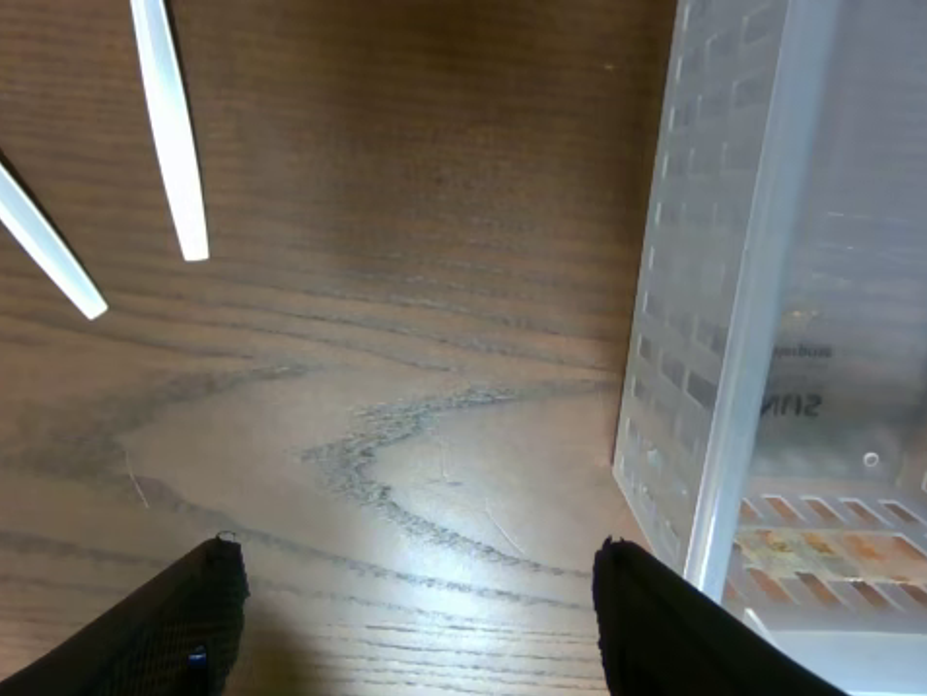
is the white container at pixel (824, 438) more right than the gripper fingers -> Yes.
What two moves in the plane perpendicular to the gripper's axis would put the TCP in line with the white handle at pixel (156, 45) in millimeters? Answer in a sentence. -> Lining the jaws up with the white handle at pixel (156, 45) requires a translation of 75 millimeters to the left and 72 millimeters up.
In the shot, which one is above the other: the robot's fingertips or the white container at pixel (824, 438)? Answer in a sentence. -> In the shot, the white container at pixel (824, 438) is above the robot's fingertips.
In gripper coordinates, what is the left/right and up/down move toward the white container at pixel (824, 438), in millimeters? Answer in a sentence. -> Aligning the claw with the white container at pixel (824, 438) in the gripper frame takes 143 millimeters to the right and 50 millimeters down.
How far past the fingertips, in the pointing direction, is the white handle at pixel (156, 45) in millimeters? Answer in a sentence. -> The along-axis distance from the fingertips to the white handle at pixel (156, 45) works out to 134 millimeters.
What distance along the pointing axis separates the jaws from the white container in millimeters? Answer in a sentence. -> The remaining forward travel before the fingers are even with the white container is 111 millimeters.
